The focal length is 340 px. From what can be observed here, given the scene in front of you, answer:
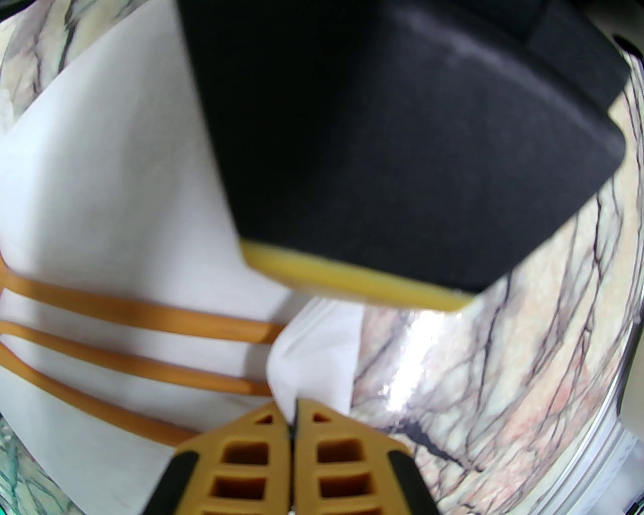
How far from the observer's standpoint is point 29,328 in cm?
9.9

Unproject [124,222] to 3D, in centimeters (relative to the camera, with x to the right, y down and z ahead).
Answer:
(-5.2, -0.8, 9.5)

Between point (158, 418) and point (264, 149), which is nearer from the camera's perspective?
point (264, 149)

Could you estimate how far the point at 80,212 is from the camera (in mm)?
96

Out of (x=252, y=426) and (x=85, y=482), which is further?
(x=85, y=482)

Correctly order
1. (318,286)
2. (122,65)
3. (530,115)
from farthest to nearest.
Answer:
(122,65), (318,286), (530,115)

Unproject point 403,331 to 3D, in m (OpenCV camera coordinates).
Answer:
(0.034, 0.026, 0.097)

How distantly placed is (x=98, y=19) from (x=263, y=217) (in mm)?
128

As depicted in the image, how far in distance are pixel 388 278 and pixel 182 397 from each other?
87 millimetres

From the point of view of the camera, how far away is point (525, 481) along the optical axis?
0.101 meters

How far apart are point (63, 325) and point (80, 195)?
4.8 cm

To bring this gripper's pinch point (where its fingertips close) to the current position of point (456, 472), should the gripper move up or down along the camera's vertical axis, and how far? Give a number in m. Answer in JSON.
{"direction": "down", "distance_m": 0.048}

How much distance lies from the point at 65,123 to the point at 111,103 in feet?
0.072

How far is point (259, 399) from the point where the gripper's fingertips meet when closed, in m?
0.008

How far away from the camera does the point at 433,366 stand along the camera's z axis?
98 millimetres

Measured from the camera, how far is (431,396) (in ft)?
0.323

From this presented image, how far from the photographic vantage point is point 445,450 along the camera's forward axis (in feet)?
0.328

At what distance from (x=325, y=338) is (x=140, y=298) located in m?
0.058

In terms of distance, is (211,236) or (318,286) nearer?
(318,286)

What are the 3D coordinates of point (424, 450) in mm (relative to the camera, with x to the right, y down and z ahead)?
(50, 76, 100)

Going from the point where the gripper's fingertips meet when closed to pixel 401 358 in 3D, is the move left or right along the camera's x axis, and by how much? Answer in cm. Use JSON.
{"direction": "right", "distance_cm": 3.9}

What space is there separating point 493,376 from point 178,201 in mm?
122

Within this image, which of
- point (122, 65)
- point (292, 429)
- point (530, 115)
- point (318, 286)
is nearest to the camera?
point (530, 115)

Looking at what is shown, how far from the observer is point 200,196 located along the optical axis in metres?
0.094

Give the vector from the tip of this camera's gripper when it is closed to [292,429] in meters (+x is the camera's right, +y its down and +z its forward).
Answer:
(0.005, -0.002, -0.020)

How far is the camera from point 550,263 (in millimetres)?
94

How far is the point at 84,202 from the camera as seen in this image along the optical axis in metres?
0.096
